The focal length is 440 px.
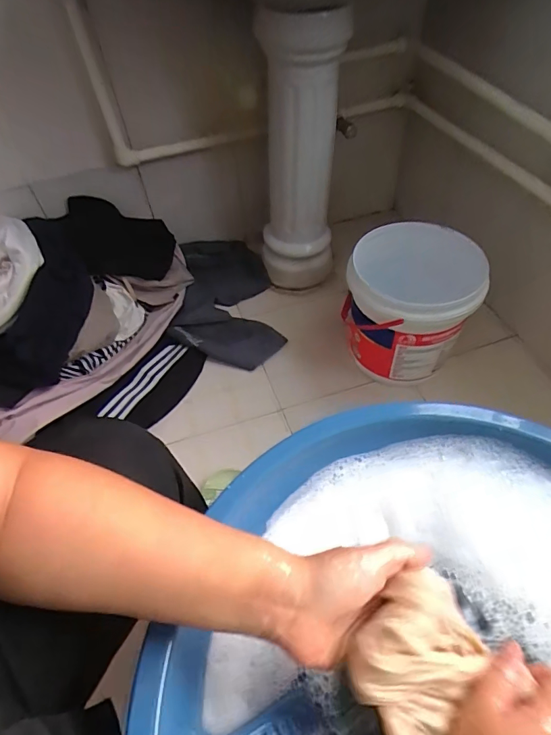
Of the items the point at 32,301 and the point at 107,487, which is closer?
the point at 107,487

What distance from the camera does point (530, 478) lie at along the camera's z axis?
17.24 inches

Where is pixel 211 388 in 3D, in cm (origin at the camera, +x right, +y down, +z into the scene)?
(-14.6, 4.7, 99.7)

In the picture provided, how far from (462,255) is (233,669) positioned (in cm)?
88.7

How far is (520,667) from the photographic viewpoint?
31.7 centimetres

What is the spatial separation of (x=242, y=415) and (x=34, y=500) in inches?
26.47

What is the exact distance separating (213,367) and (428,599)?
0.795 m

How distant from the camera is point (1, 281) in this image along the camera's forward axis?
2.939 ft

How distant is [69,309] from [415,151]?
99.2cm

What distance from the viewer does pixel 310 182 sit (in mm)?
1017

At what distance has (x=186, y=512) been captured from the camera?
0.321 m

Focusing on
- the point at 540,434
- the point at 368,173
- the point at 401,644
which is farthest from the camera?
the point at 368,173

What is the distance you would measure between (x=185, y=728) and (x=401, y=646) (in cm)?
17.1

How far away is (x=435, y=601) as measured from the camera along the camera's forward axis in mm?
302

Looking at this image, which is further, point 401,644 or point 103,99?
point 103,99

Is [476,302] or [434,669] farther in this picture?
[476,302]

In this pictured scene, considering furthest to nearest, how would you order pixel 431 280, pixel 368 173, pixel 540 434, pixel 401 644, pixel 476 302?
pixel 368 173 → pixel 431 280 → pixel 476 302 → pixel 540 434 → pixel 401 644

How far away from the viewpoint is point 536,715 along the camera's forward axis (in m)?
0.284

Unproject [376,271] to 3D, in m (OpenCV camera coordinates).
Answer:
(0.228, -0.217, 0.996)

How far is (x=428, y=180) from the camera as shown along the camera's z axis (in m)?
1.297

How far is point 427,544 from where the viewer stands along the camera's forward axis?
1.359 feet

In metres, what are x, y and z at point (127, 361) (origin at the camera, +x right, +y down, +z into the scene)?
(-0.339, -0.013, 1.007)

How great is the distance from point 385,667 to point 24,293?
91.1 centimetres
